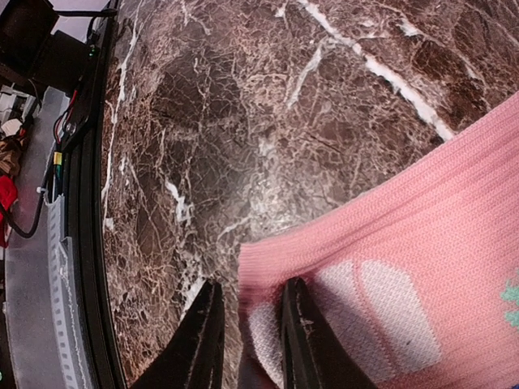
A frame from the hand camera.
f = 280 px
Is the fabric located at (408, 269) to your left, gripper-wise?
no
